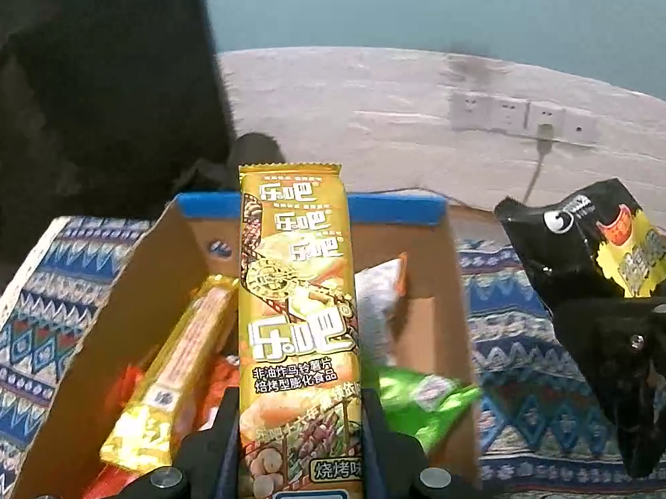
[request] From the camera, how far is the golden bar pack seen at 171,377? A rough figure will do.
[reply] Approximately 25 centimeters.
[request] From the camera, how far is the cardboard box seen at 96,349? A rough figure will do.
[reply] Approximately 24 centimeters.
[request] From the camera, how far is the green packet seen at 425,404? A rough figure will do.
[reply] Approximately 18 centimeters.
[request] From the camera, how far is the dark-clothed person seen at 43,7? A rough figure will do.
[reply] Approximately 36 centimeters.
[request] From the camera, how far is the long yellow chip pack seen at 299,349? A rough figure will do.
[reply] Approximately 11 centimeters.
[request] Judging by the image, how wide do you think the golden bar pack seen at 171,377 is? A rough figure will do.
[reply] 4 centimeters
